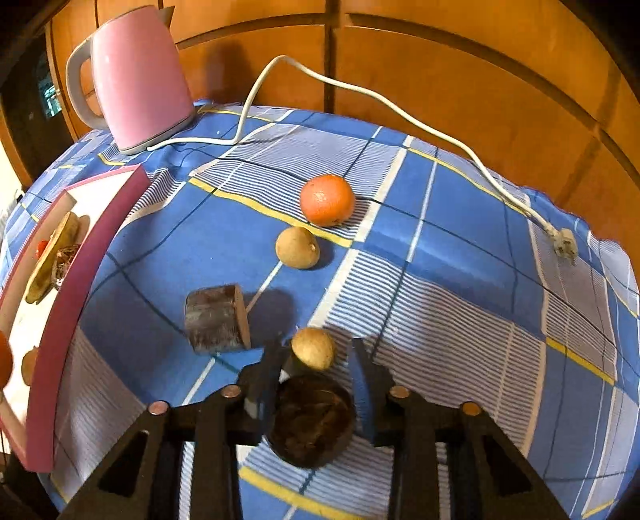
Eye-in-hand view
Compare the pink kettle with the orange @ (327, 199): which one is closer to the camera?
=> orange
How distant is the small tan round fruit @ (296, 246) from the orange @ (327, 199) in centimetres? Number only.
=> 3.9
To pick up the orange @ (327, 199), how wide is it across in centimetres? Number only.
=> 3.6
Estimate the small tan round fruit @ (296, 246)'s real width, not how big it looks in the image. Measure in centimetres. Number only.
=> 2.7
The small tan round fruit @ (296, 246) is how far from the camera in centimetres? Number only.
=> 14.4
